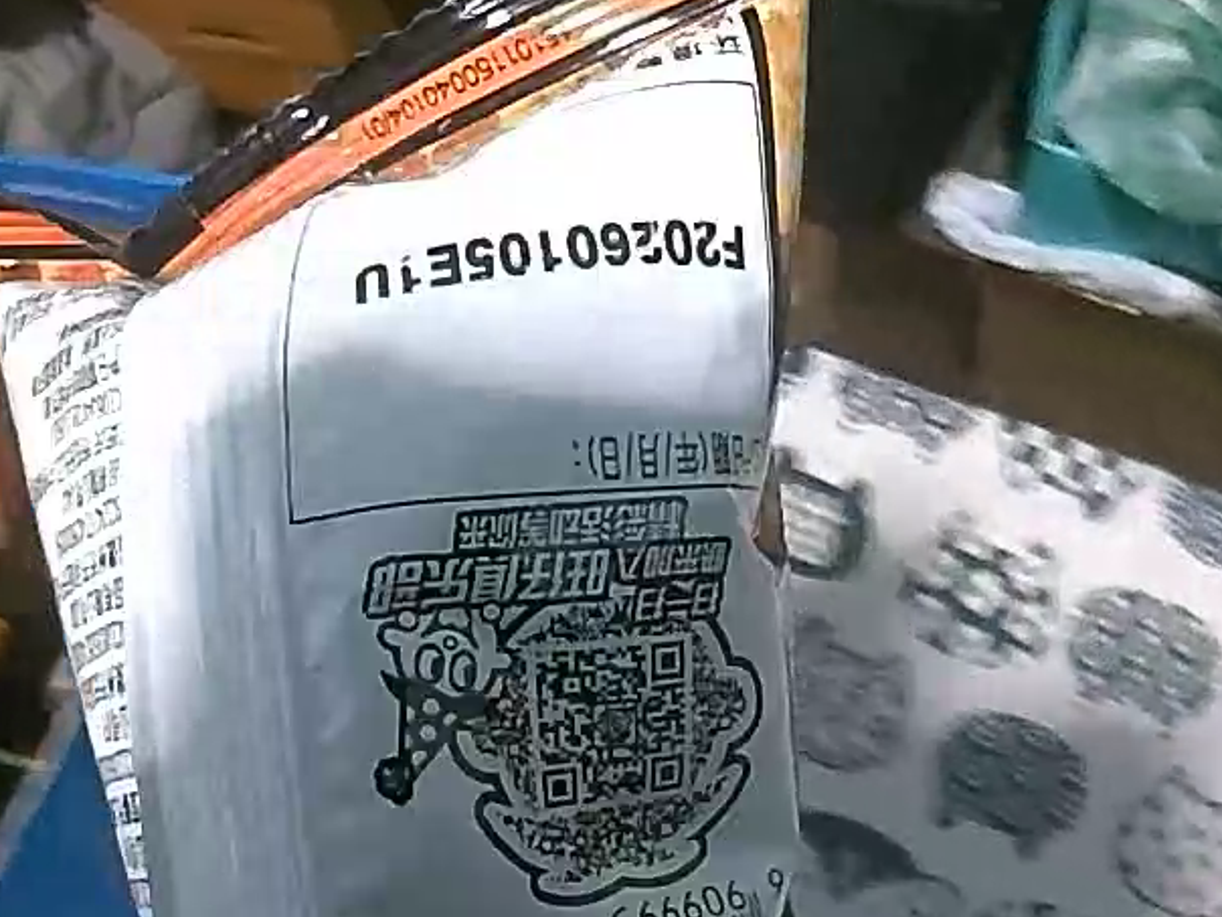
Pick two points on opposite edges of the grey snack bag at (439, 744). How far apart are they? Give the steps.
Actual size ≈ 5.0 cm
Edges: (95, 763), (790, 726)
Size in pixels = √((790 - 95)² + (763 - 726)²) = 696 px
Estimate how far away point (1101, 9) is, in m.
0.399
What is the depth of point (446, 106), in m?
0.089
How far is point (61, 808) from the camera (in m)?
0.240
